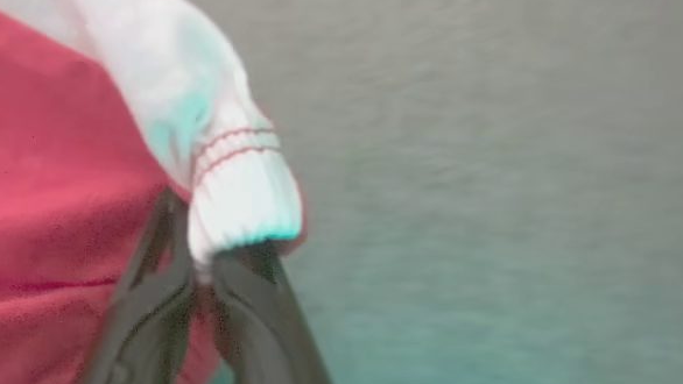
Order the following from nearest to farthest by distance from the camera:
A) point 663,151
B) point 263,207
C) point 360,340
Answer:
point 263,207 → point 360,340 → point 663,151

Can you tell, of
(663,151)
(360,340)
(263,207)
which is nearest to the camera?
(263,207)

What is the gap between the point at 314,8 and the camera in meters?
0.159

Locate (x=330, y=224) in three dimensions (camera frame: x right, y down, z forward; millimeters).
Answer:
(-3, 7, 127)

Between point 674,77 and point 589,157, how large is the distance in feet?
0.115

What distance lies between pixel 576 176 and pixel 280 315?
8.8cm

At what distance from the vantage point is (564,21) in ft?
0.536

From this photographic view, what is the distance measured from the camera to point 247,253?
0.086 m

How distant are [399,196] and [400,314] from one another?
2.6cm

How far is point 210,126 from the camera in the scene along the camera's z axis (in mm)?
92

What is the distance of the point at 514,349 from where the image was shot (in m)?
0.119

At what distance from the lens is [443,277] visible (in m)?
0.124

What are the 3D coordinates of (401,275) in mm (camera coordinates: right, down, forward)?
(11, 17, 123)

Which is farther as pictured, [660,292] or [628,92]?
[628,92]

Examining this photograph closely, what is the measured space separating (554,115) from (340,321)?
71mm

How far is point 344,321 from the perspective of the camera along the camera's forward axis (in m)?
0.117

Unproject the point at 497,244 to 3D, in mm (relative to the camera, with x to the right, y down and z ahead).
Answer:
(30, 11, 129)

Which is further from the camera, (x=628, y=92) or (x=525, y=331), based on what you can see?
(x=628, y=92)

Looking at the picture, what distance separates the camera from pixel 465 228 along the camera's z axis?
130mm

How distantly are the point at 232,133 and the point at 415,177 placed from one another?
5.5 cm

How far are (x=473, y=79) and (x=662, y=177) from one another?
1.73 inches

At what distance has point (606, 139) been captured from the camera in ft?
0.474
